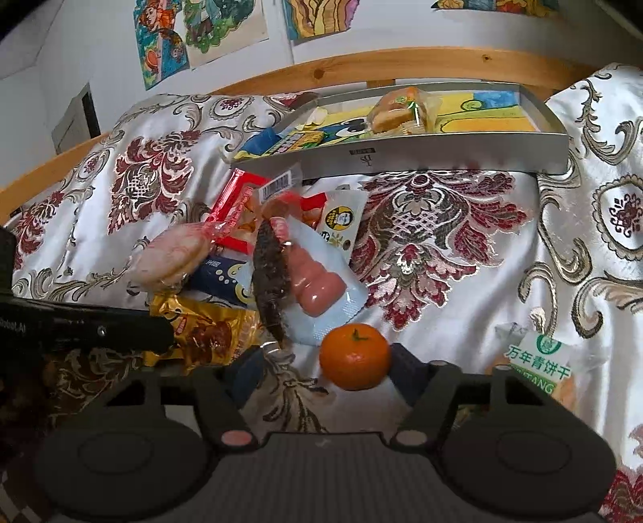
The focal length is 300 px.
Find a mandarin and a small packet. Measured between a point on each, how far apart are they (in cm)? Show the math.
Mandarin: pixel (353, 353), depth ≈ 12.4 cm
Small packet: pixel (342, 211), depth ≈ 21.1 cm
Gap in the image plane ≈ 8.0 cm
Depth gap = 21.1 − 12.4 = 8.7 cm
Total distance = √(gap in the image plane² + depth gap²) = √(8.0² + 8.7²) = 11.8 cm
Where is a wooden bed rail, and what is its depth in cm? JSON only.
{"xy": [378, 71], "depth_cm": 39.2}
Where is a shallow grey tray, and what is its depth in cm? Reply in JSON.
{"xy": [541, 151], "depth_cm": 17.3}
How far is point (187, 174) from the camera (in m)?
0.334
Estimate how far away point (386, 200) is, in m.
0.224
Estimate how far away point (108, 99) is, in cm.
78.1
